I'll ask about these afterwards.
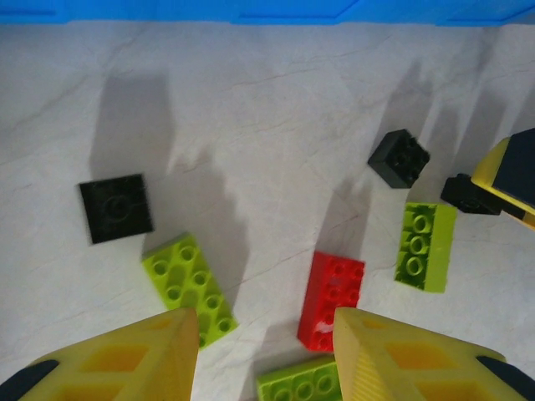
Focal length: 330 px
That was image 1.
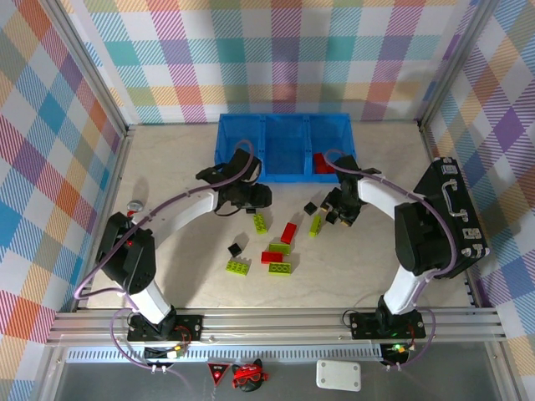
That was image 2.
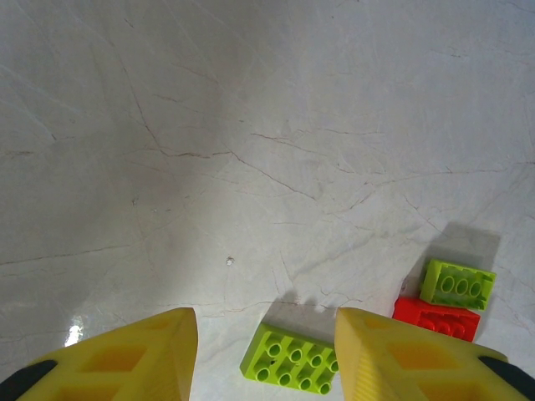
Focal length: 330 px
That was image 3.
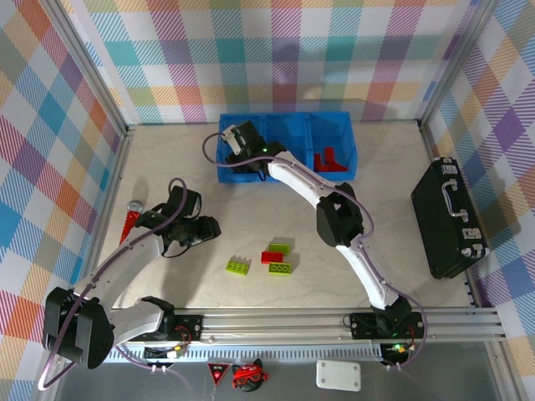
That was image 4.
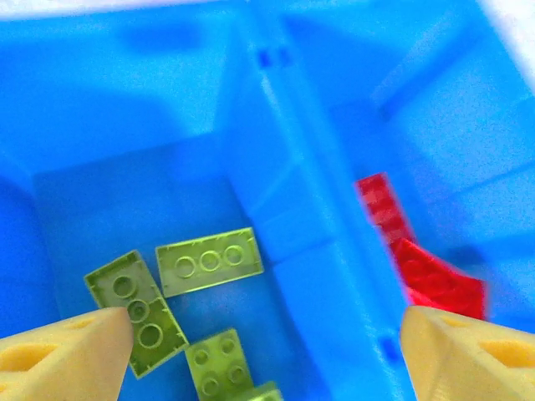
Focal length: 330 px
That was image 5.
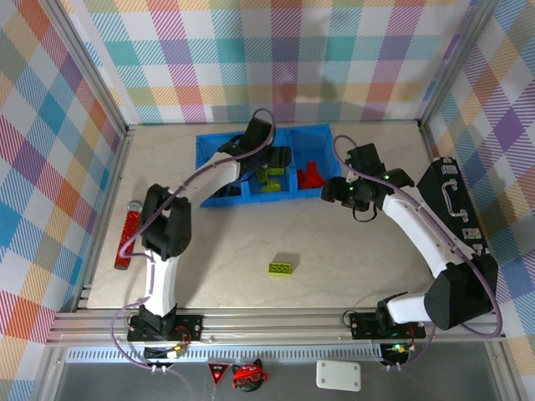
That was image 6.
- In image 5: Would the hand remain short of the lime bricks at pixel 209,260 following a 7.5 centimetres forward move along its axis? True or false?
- true
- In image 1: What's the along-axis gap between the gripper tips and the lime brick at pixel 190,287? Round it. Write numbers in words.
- eight centimetres
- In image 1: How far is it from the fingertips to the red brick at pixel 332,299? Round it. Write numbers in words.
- thirteen centimetres
